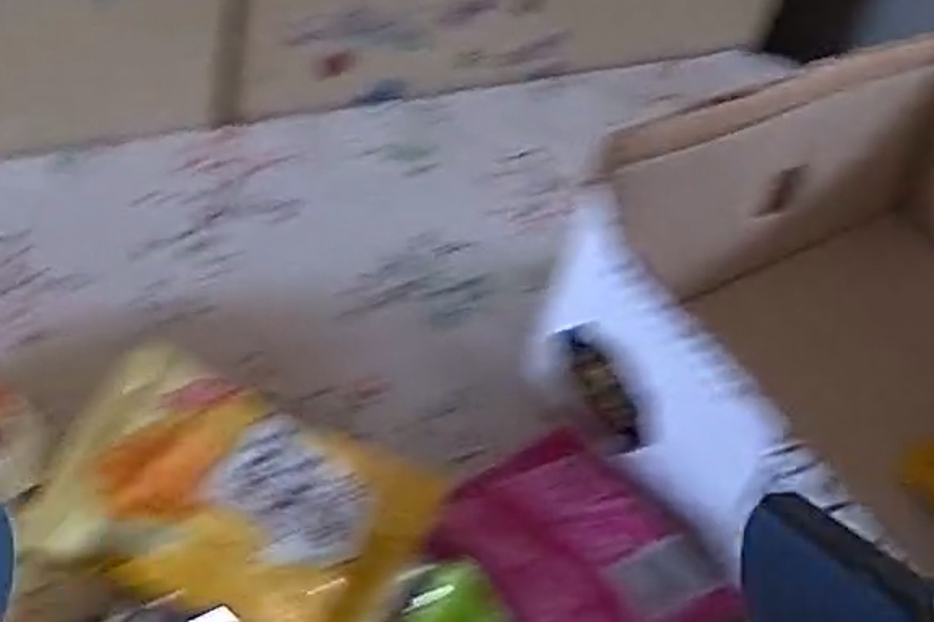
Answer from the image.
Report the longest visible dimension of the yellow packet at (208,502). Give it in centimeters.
8.2
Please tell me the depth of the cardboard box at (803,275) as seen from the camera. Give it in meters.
0.413
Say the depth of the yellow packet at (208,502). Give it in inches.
10.3
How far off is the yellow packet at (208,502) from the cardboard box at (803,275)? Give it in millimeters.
246
